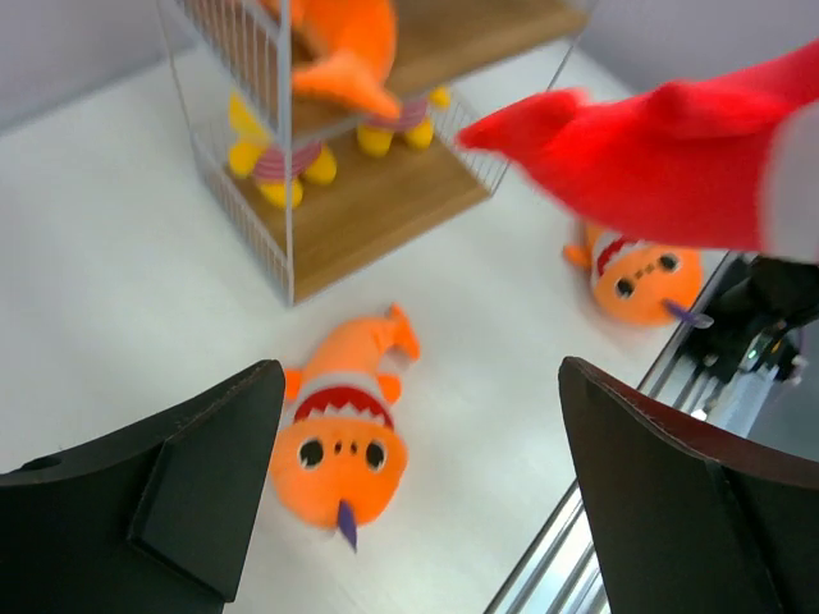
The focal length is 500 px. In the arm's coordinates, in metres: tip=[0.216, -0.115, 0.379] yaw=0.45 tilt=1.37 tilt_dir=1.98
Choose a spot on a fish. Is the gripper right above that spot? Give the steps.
Fish: pixel (339, 453)
Where the gripper would land: (358, 498)
Offset right in the picture ~ -0.017 m
Offset up in the picture ~ 0.031 m
Picture right, in the arm's axes = (cos(yaw), sin(yaw)) = (cos(0.45), sin(0.45)) = (0.900, 0.435)
Picture up, in the arm's axes = (-sin(yaw), cos(yaw)) = (-0.435, 0.900)
Move = offset right * picture right + offset up * picture up = -0.017 * (0.900, 0.435) + 0.031 * (-0.435, 0.900) = (-0.029, 0.021) m
Target = tip + move = (0.216, -0.115) + (-0.029, 0.021) = (0.187, -0.094) m
Distance to move = sqrt((-0.029)**2 + 0.021**2) = 0.036 m
Lined up (within 0.02 m)? 0.036 >= 0.02, so no
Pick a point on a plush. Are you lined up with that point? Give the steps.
Plush: pixel (351, 35)
Where the gripper would land: (358, 498)
Offset right in the picture ~ -0.034 m
Offset up in the picture ~ 0.227 m
Picture right, in the arm's axes = (cos(yaw), sin(yaw)) = (cos(0.45), sin(0.45)) = (0.900, 0.435)
Picture up, in the arm's axes = (-sin(yaw), cos(yaw)) = (-0.435, 0.900)
Move = offset right * picture right + offset up * picture up = -0.034 * (0.900, 0.435) + 0.227 * (-0.435, 0.900) = (-0.129, 0.190) m
Target = tip + move = (0.216, -0.115) + (-0.129, 0.190) = (0.087, 0.075) m
Distance to move = sqrt((-0.129)**2 + 0.190**2) = 0.230 m
Lined up (within 0.02 m)? 0.230 >= 0.02, so no
